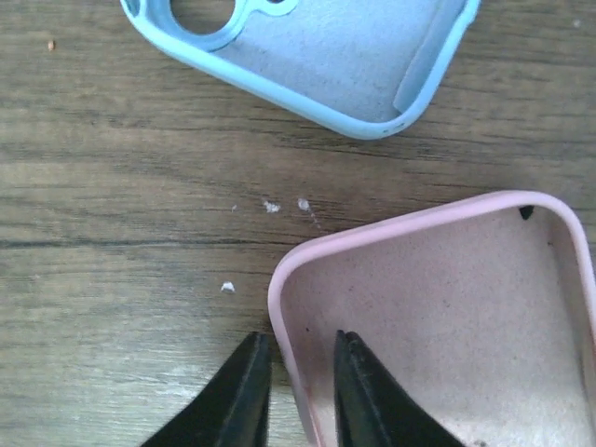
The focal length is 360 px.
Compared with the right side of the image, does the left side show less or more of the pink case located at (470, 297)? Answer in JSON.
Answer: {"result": "less"}
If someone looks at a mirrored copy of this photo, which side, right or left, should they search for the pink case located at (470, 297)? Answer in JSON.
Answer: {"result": "left"}
